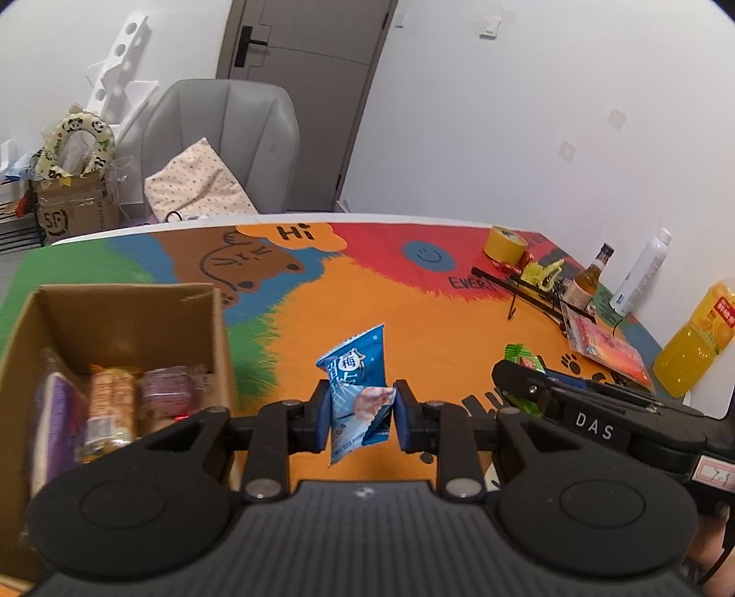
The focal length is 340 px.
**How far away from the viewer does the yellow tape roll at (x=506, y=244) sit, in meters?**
Around 0.608m

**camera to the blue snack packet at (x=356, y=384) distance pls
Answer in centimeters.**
Around 14.8cm

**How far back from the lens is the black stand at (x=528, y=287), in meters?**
Around 0.566m

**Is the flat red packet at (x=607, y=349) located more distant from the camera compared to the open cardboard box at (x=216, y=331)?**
Yes

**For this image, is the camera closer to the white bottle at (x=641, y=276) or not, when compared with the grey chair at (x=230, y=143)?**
Yes

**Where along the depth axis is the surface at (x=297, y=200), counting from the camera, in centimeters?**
Around 208.2cm

